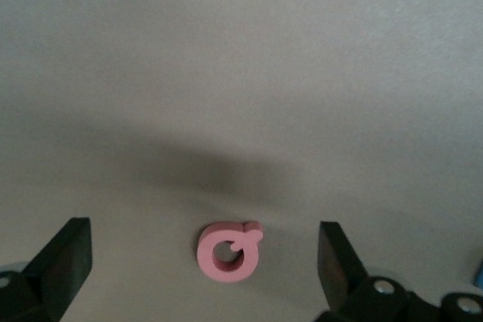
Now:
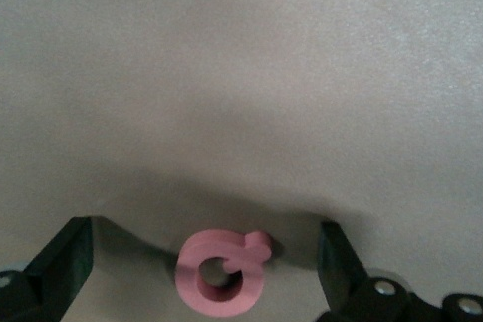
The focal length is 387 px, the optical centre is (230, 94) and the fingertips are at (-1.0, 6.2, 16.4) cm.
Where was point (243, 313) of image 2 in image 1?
[246, 278]
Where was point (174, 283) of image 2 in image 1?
[195, 261]
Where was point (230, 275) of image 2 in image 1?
[235, 252]
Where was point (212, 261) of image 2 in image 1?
[221, 243]
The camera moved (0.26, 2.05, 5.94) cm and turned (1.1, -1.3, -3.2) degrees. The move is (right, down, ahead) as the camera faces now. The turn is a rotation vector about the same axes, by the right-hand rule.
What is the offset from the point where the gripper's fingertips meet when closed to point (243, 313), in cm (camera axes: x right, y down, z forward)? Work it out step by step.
Match in image 1: (246, 278)
Lens distortion: small
Corrected for the turn = (246, 278) rotated by (-1.1, 1.3, 3.2) degrees = (244, 288)
Disparity in y = 288 - 313 = -25 px
Pixels from centre = 288 - 94 = 194 px
Depth = (focal length * move down - pixels from centre * move ahead) / disparity = (387 * 2.05 - 194 * 5.94) / (-25) = (793.35 - 1152.36) / (-25) = -359.01 / (-25) = 14.4 cm
Right of the camera = (x - centre x) * depth / focal length = (243 - 230) * 14.4 / 387 = 0.5 cm
Down from the camera = (y - centre y) * depth / focal length = (313 - 94) * 14.4 / 387 = 8.1 cm
Offset = (right, down, depth) - fingertips = (0.5, 8.1, 14.4) - (-1.0, 6.2, 16.4) = (1.5, 1.9, -2.0) cm
Would closing now pinch that exact spot? maybe
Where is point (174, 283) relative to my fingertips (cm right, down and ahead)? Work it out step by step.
Match in image 1: (195, 261)
Lens distortion: small
Corrected for the turn = (195, 261) rotated by (-1.1, 1.3, 3.2) degrees = (194, 268)
Disparity in x = 194 - 174 = 20 px
Pixels from centre = 194 - 230 = -36 px
Depth = (focal length * move right - pixels from centre * move ahead) / disparity = (387 * 0.26 - (-36) * 5.94) / 20 = (100.62 - (-213.84)) / 20 = 314.46 / 20 = 15.7 cm
Right of the camera = (x - centre x) * depth / focal length = (174 - 230) * 15.7 / 387 = -2.3 cm
Down from the camera = (y - centre y) * depth / focal length = (283 - 94) * 15.7 / 387 = 7.7 cm
Offset = (right, down, depth) - fingertips = (-2.3, 7.7, 15.7) - (-1.0, 6.2, 16.4) = (-1.3, 1.5, -0.7) cm
Would closing now pinch that exact spot? maybe
